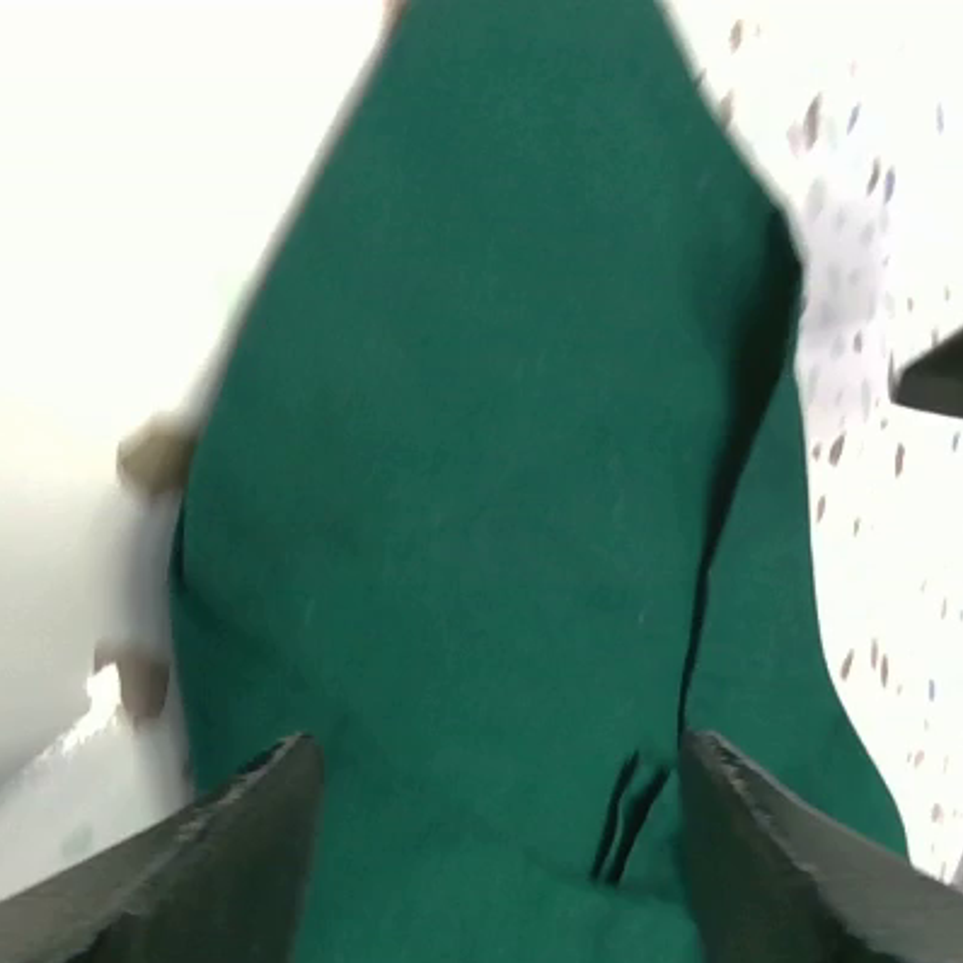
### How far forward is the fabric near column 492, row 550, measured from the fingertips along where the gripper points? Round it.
To be level with the fabric near column 492, row 550, the gripper must still advance 3 in.

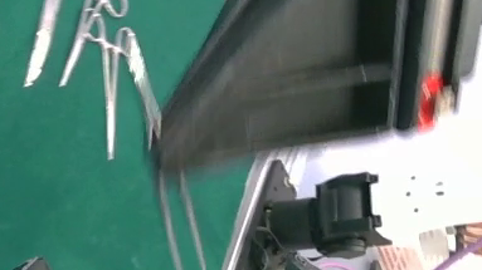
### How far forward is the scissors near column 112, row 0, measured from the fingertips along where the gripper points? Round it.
To be level with the scissors near column 112, row 0, the gripper must still advance 13 in.

